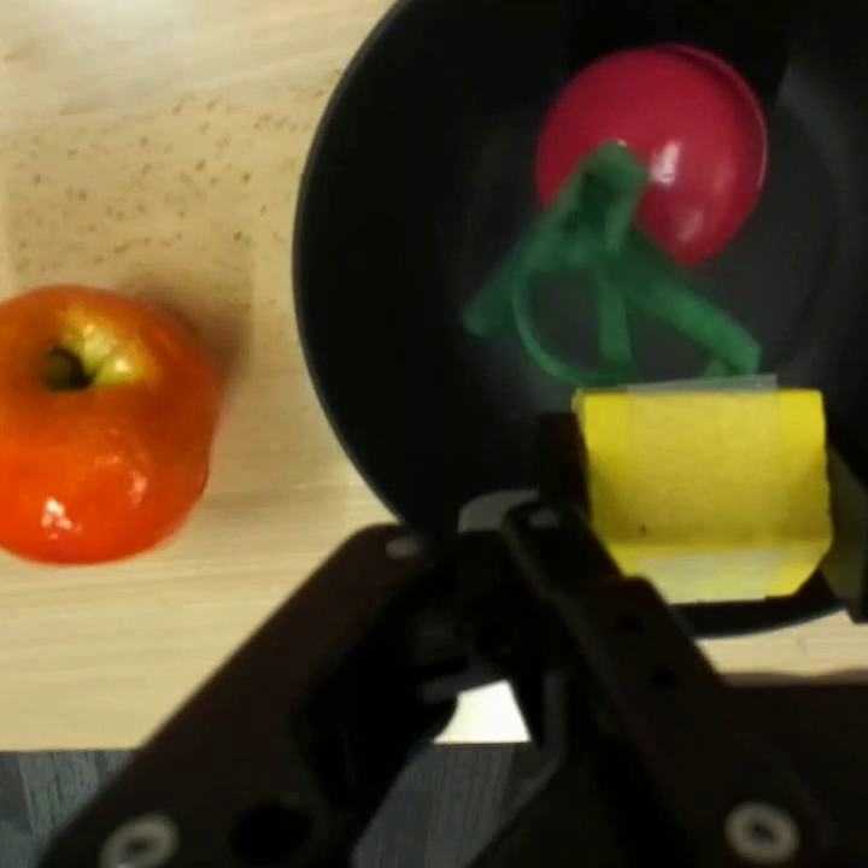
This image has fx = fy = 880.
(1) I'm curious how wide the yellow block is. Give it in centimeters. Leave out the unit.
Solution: 4.1
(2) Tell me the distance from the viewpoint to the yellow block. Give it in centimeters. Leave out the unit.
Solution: 14.9
